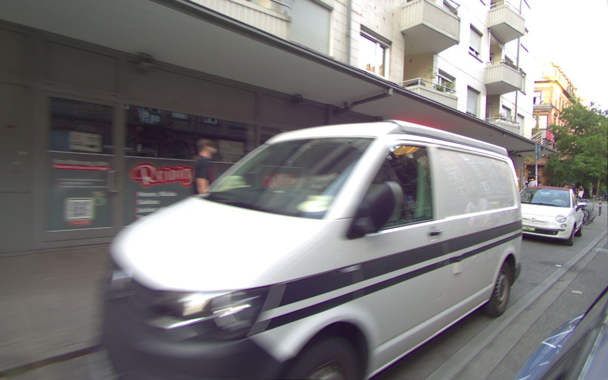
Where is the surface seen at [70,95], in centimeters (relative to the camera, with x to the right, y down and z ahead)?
(-378, -144, 516)

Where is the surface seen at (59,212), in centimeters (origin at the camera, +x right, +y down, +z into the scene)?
(-393, 41, 513)

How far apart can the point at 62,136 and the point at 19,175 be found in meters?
6.86

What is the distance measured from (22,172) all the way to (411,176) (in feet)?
18.5

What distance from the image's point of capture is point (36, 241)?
4939 millimetres

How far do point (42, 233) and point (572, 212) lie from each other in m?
11.7

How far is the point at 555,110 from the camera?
145 feet

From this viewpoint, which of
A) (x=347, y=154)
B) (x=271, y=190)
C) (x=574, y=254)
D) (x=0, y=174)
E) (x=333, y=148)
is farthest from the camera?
(x=574, y=254)

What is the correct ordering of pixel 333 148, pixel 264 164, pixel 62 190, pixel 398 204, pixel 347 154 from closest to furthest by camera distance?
pixel 347 154
pixel 333 148
pixel 398 204
pixel 264 164
pixel 62 190

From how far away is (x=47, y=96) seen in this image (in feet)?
16.3

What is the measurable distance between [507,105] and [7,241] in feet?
73.0

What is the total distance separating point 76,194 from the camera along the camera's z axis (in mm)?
5293

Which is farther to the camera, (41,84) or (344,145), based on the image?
(41,84)

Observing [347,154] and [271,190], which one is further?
[271,190]

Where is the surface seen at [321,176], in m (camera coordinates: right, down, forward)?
(0.14, -0.06, 2.03)

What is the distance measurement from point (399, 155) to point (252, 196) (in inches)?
45.7

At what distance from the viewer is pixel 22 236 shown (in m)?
4.82

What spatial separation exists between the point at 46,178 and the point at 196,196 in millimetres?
3785

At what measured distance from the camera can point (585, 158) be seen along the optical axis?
38.7m

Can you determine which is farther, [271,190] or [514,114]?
[514,114]

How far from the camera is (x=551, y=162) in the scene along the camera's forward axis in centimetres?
4133

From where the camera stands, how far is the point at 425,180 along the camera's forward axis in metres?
2.40

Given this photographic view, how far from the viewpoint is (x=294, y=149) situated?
11.1 ft
